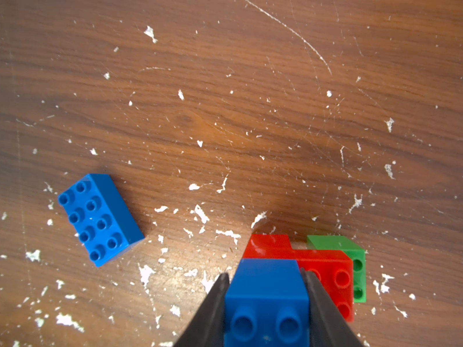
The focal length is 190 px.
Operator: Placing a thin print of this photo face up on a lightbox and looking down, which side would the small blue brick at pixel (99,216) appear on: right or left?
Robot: Left.
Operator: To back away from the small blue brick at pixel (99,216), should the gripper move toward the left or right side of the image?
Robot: Right.
